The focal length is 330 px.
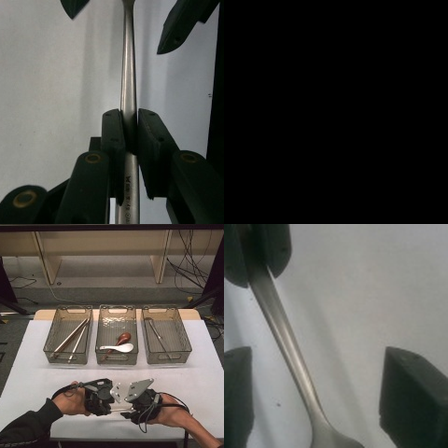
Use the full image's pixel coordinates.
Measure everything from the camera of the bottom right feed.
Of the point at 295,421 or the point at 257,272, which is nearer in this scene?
the point at 257,272

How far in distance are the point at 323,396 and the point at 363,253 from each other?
88 millimetres

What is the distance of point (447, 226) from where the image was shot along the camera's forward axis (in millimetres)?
212

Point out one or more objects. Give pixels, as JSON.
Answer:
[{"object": "fork", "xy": [293, 350]}]

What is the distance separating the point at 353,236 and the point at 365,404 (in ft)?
0.33

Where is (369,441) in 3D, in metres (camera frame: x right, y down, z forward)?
(0.015, 0.050, 0.154)

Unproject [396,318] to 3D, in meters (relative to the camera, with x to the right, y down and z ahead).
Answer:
(0.032, -0.009, 0.182)

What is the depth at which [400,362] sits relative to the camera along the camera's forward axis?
0.09 meters

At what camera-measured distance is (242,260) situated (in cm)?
10.7

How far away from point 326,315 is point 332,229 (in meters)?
0.06

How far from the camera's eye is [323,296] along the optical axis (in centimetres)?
18.0

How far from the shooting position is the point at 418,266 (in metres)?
0.20

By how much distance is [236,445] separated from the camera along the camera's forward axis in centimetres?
7.8

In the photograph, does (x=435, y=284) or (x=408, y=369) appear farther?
(x=435, y=284)

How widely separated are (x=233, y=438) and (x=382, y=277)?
0.455 feet

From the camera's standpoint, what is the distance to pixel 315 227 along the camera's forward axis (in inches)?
7.75

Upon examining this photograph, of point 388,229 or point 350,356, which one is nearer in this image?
point 350,356

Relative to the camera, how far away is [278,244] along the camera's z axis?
0.11 m
